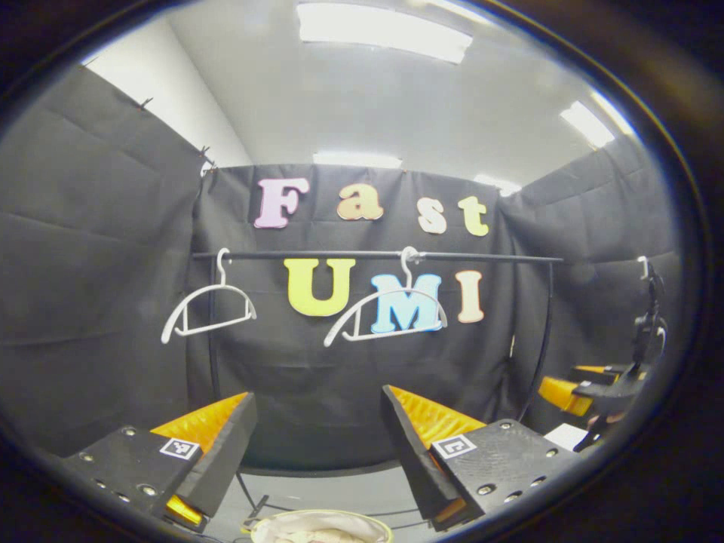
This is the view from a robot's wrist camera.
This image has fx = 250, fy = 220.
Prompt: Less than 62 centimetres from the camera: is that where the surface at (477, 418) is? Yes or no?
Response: no

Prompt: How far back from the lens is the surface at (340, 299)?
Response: About 112.6 centimetres.

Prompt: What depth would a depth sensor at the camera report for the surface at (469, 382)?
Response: Close to 121.3 centimetres.

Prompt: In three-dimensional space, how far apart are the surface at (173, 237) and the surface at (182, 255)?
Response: Approximately 12.0 centimetres.

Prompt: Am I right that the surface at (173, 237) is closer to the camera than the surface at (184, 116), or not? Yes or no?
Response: yes

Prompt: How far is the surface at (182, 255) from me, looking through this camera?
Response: Approximately 95.5 centimetres.

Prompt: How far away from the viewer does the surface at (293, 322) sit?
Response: Around 107.0 centimetres.

